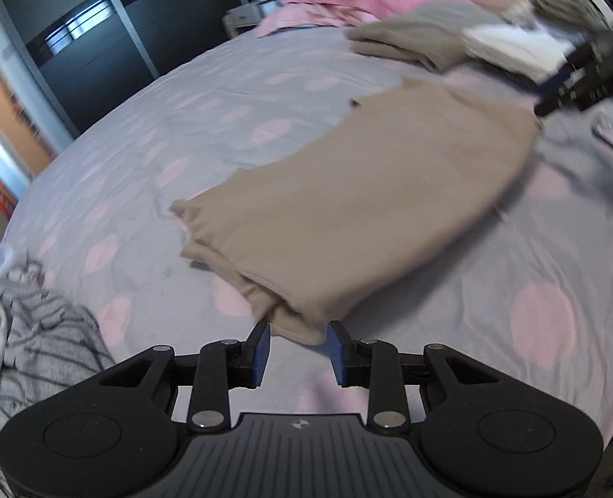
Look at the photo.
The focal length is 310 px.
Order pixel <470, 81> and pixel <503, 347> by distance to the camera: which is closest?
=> pixel <503, 347>
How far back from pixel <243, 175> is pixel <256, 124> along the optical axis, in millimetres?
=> 135 mm
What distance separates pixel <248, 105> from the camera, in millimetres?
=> 576 mm
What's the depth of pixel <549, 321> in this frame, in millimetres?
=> 188 mm
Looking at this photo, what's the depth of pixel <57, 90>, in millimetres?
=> 1332 mm
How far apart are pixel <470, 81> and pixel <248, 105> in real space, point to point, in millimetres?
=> 430 mm
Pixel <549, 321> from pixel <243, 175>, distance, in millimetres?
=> 358 mm
